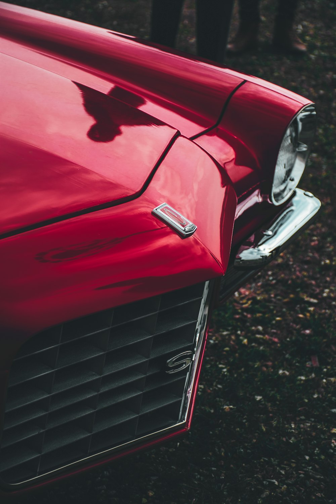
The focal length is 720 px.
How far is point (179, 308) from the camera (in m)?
1.11
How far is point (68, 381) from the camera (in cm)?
101.7
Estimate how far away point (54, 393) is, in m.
1.00
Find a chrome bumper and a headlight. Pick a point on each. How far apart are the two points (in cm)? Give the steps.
Chrome bumper: at (277, 232), depth: about 134.9 cm
Headlight: at (293, 154), depth: about 141.8 cm
Gap across the image: about 16.0 cm
Depth gap = 141.8 - 134.9 = 6.9 cm
Straight-line distance = sqrt(gap across the image^2 + depth gap^2) = sqrt(16.0^2 + 6.9^2) = 17.4 cm
